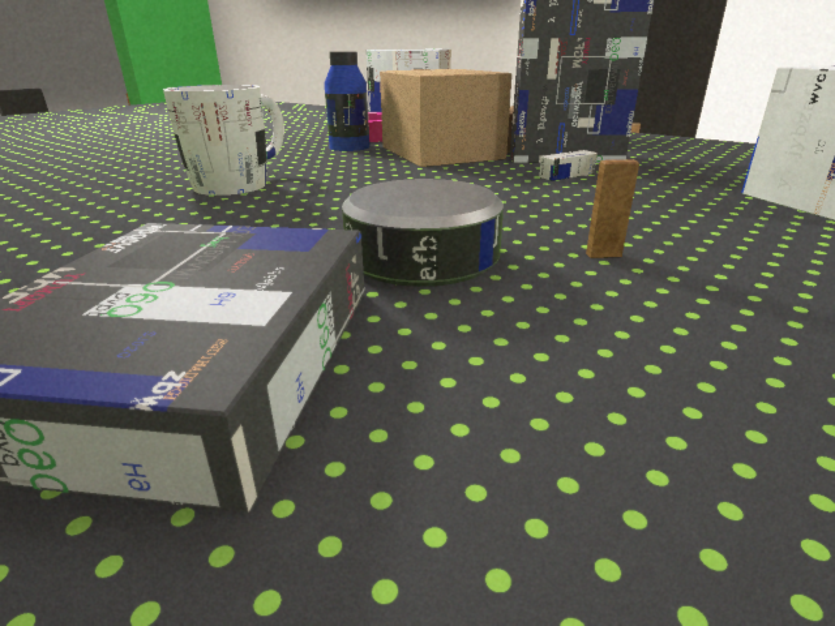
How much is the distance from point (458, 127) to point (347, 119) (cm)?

14.0 centimeters

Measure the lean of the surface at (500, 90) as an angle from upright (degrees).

0°

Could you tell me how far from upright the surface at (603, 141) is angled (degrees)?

0°

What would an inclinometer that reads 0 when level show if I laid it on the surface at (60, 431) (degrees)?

90°

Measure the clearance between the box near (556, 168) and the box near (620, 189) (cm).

17.2 centimeters

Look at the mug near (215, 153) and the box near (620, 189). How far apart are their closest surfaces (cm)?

27.0 centimeters

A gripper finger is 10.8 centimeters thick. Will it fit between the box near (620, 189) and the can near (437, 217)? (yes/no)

no

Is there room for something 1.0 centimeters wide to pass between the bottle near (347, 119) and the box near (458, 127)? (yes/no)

yes

